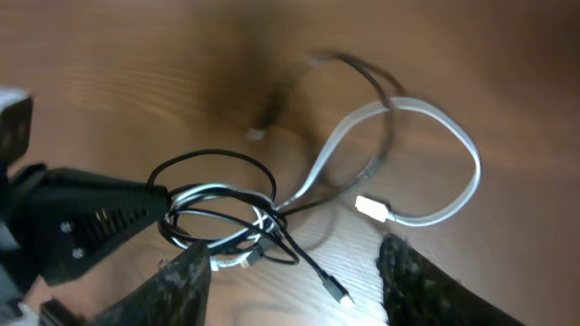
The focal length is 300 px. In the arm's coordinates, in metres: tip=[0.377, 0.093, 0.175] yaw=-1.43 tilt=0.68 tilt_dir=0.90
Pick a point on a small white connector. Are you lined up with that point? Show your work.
Small white connector: at (373, 208)
Spot straight below the gripper: (391, 210)
Offset right in the image ≈ -0.015 m
Offset up in the image ≈ 0.001 m
Image right, in the arm's axes = (cos(yaw), sin(yaw)) = (cos(-1.43), sin(-1.43)) = (0.140, -0.990)
Image up, in the arm's axes = (-sin(yaw), cos(yaw)) = (0.990, 0.140)
Move = offset right × image right + offset up × image up = -0.015 × (0.140, -0.990) + 0.001 × (0.990, 0.140) = (-0.001, 0.015) m
New position = tip + move = (0.377, 0.093) + (-0.001, 0.015) = (0.376, 0.108) m
Length of the move = √((-0.001)² + 0.015²) = 0.015 m
Lined up (within 0.02 m)? 0.015 < 0.02, so yes
